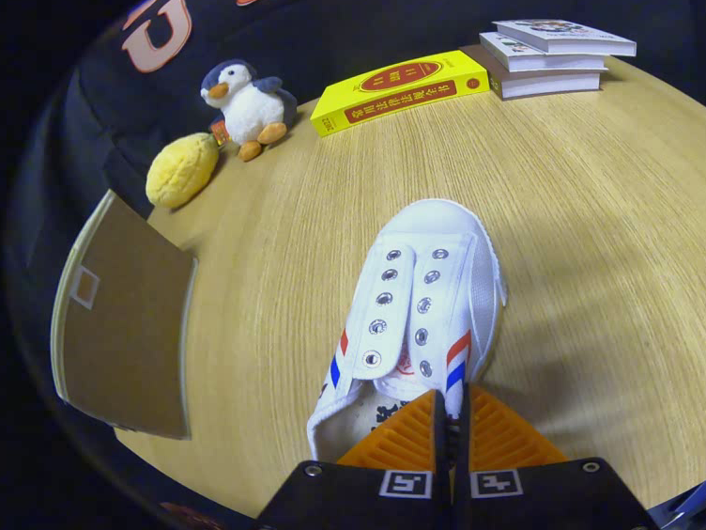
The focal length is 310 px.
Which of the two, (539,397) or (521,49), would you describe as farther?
(521,49)

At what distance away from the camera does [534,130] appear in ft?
0.805

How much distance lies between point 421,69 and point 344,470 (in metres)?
0.526

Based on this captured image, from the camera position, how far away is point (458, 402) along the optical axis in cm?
11.7

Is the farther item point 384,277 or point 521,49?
point 521,49

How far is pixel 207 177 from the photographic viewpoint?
0.533 metres

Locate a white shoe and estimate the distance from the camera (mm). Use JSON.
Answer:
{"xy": [415, 315], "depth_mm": 152}

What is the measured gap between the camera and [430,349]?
0.456 feet

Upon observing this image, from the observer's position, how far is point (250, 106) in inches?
17.41

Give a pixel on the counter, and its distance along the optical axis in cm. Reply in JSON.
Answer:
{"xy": [639, 225], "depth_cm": 14.6}

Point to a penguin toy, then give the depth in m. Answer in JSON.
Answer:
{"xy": [248, 108], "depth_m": 0.443}

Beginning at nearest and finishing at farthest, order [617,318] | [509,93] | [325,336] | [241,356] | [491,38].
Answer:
1. [617,318]
2. [325,336]
3. [241,356]
4. [509,93]
5. [491,38]

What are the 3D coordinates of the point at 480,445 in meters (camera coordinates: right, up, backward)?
(0.038, -0.073, -0.083)

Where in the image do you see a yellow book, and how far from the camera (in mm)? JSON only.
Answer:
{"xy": [396, 89], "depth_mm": 351}

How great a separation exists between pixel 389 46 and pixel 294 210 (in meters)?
0.513

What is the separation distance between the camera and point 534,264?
0.570ft

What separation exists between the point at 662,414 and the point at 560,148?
26.7 cm

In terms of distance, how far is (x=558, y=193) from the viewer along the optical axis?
0.194 m

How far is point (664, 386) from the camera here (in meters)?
0.090

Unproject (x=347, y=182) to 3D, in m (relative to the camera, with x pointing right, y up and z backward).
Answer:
(-0.009, 0.098, -0.317)

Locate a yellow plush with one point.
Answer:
(180, 170)

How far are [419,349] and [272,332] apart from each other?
0.483ft
